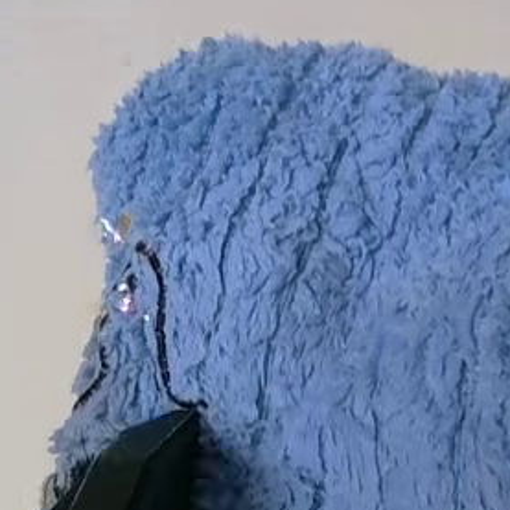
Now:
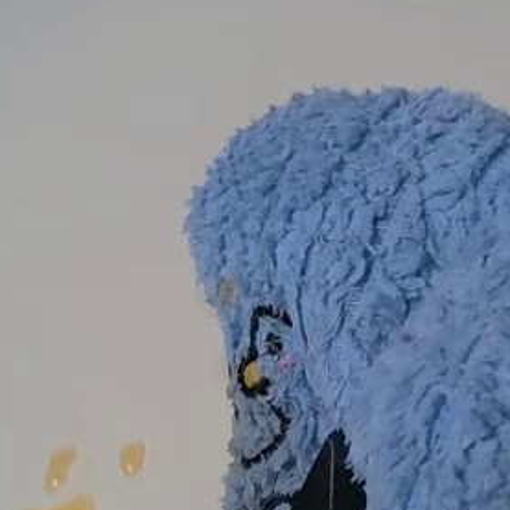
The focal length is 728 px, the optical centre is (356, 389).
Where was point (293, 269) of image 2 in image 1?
moved
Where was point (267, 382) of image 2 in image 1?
moved
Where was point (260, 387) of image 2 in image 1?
moved
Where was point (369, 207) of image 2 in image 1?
moved
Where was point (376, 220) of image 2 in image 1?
moved
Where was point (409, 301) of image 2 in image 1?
moved
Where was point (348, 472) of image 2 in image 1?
moved
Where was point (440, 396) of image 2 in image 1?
moved
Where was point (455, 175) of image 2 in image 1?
moved
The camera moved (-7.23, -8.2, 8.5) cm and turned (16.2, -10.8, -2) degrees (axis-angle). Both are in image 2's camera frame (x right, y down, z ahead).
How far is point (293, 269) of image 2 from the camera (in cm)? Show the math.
In image 1: it moved, so can't triangulate
Depth by eye ≈ 10.9 cm
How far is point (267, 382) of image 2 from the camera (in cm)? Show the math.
In image 1: it moved, so can't triangulate
Depth by eye ≈ 11.9 cm
